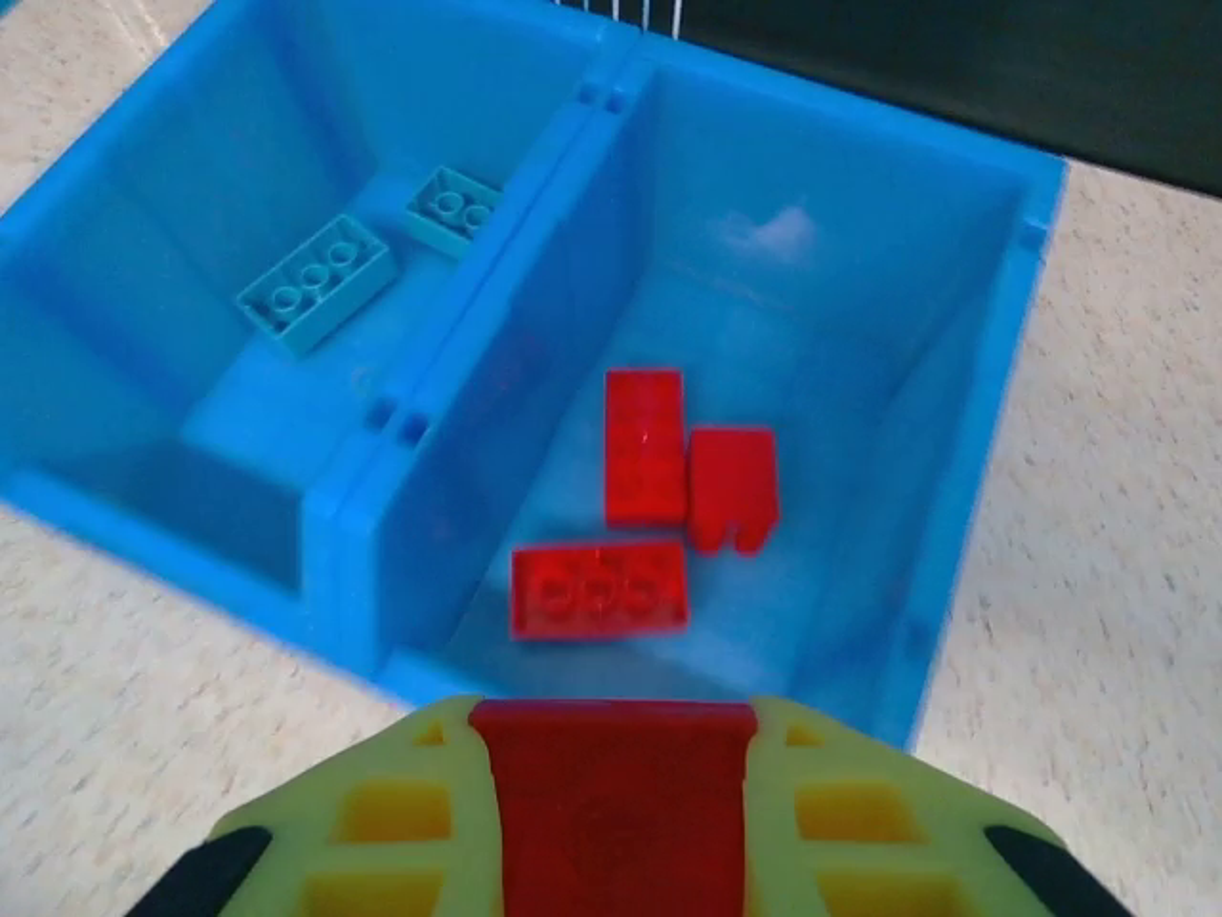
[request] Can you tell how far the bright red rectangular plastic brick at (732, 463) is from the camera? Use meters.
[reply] 0.284 m.
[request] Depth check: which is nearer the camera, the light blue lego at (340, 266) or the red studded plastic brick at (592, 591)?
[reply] The red studded plastic brick.
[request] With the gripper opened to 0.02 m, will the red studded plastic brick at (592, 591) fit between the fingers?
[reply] No.
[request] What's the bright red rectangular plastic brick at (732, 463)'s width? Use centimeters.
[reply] 3.3 cm.
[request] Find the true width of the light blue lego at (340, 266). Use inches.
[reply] 1.5 in.
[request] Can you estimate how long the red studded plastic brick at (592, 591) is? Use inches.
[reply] 2.5 in.
